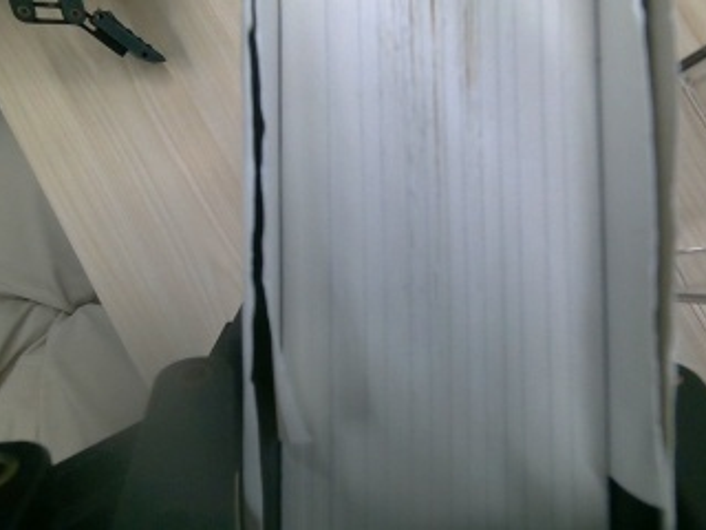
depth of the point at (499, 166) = 0.066 m
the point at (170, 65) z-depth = 0.286 m
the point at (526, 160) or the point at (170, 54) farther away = The point at (170, 54)
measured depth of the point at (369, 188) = 0.068 m
